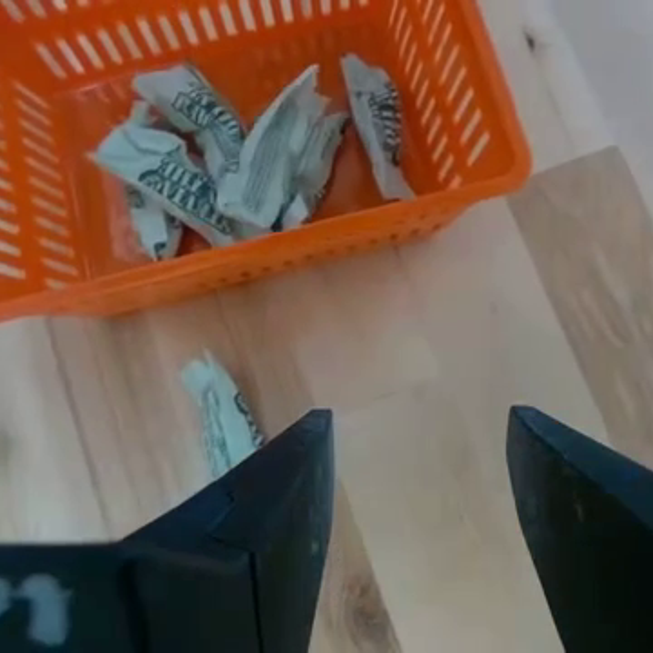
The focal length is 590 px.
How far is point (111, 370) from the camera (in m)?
0.198
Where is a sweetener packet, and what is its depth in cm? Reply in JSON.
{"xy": [376, 106], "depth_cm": 19.6}
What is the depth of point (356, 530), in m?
0.188
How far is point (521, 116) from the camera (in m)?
0.215
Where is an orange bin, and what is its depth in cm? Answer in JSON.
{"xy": [20, 64], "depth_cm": 19.5}
